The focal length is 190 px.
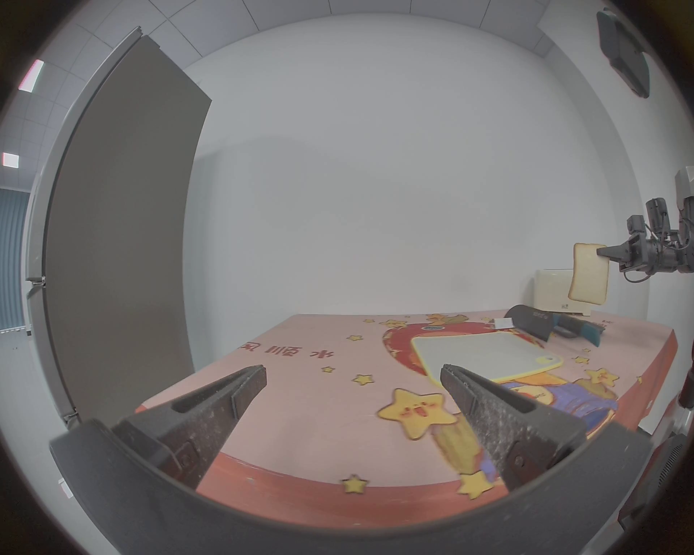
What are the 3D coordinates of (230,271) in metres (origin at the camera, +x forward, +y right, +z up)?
(0.652, -0.472, 0.024)

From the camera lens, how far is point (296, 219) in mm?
637

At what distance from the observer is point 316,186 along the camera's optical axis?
628 mm

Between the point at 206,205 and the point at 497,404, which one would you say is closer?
the point at 497,404

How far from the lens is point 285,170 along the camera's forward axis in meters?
0.628

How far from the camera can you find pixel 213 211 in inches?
25.40

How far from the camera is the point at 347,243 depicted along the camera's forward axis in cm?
63.5

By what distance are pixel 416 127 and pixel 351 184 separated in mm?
371

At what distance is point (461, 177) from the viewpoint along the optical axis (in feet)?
1.978

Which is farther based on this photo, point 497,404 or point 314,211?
point 314,211

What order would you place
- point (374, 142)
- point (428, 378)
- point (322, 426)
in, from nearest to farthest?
1. point (322, 426)
2. point (428, 378)
3. point (374, 142)

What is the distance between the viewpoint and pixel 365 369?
27.9cm

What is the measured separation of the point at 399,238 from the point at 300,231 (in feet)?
1.132

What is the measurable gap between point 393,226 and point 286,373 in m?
0.546

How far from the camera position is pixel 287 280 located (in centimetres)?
64.5

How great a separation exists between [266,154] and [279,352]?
0.730 meters

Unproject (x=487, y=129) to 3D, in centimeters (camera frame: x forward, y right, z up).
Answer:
(58.1, 60.1, 65.8)

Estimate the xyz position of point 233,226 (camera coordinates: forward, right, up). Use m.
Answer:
(0.644, -0.461, 0.203)

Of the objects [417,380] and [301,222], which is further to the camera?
[301,222]

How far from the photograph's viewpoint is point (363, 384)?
233mm

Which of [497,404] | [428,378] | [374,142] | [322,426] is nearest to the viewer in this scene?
[497,404]

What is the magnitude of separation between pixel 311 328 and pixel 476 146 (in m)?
0.932

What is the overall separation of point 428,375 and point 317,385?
161mm
